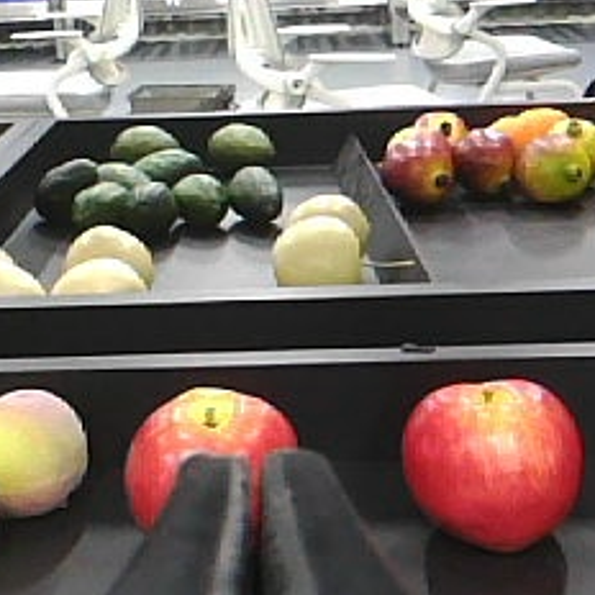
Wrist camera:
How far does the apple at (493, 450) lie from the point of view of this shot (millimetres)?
674 mm

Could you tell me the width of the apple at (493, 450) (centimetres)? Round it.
10 cm

